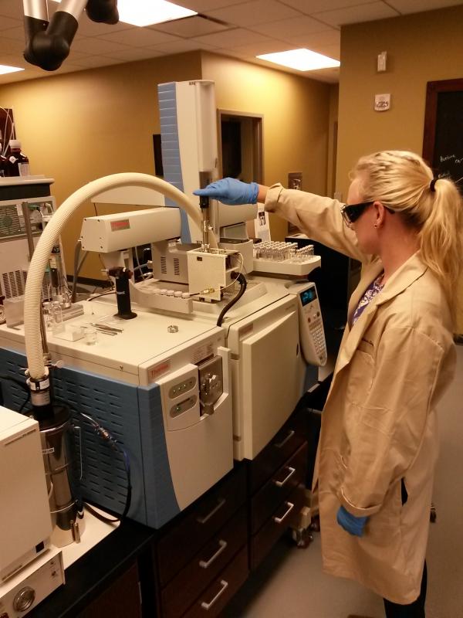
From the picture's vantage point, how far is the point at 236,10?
3537mm

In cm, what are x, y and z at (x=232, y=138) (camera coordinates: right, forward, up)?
(1, 583, 204)

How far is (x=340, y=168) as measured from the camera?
172 inches

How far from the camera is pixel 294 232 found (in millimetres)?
6984

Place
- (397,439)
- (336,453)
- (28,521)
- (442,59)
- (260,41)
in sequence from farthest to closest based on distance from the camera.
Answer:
(260,41) → (442,59) → (336,453) → (397,439) → (28,521)

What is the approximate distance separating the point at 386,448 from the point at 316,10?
3.52 meters

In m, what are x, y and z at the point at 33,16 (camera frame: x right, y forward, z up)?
(-0.40, 0.99, 0.59)

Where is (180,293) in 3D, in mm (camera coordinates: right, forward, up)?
(-160, 1515, 47)

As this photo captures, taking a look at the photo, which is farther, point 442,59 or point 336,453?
point 442,59

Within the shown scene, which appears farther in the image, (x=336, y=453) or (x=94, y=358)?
(x=336, y=453)

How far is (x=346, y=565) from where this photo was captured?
1.49 m

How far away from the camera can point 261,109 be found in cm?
570

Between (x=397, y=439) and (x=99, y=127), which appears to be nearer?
(x=397, y=439)

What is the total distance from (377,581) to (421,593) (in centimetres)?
20

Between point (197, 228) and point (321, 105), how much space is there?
6.31m

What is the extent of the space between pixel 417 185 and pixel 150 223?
0.77 meters

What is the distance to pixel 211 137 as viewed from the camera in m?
1.52

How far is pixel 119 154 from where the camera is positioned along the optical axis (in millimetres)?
5512

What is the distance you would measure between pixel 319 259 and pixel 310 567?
1238 millimetres

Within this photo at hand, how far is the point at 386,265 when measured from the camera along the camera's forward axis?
4.27ft

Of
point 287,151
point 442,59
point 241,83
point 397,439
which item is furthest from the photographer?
point 287,151

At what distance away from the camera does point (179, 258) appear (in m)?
1.64

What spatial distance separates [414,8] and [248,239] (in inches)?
120
